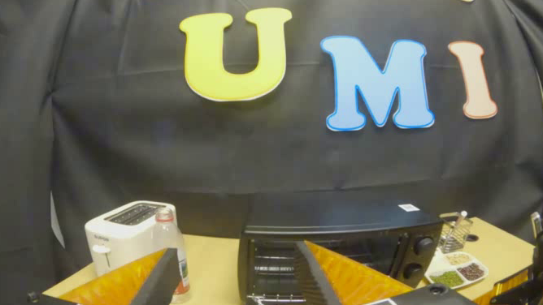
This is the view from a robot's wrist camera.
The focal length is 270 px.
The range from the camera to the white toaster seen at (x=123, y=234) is 395 mm.
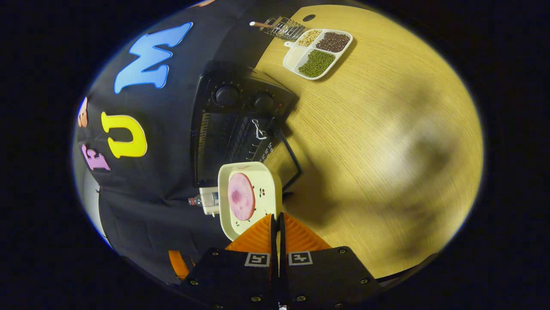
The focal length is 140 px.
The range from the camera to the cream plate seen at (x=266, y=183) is 154 mm.
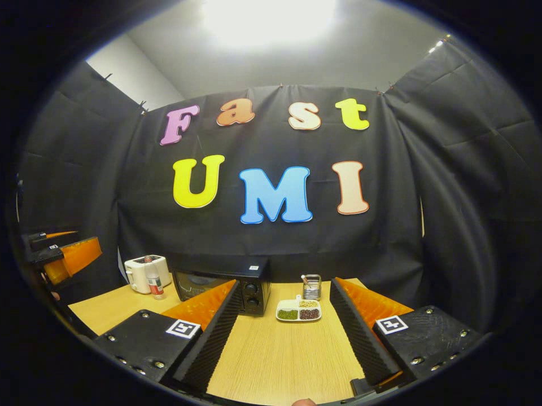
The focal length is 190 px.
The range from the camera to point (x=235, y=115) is 981 mm.
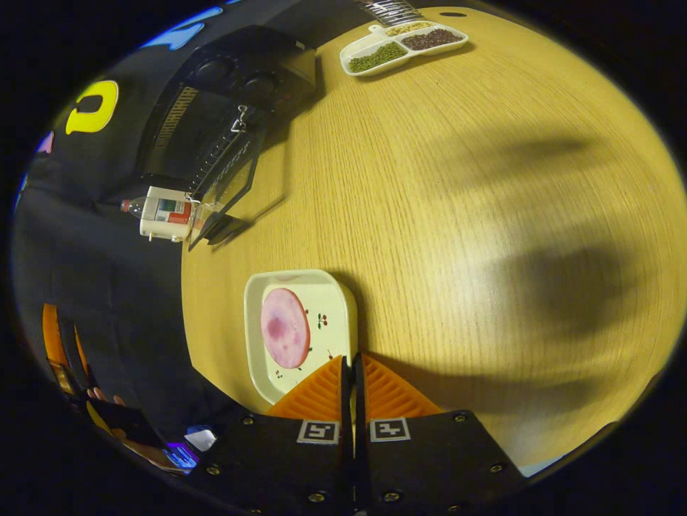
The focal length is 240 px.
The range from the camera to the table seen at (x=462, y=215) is 109 mm.
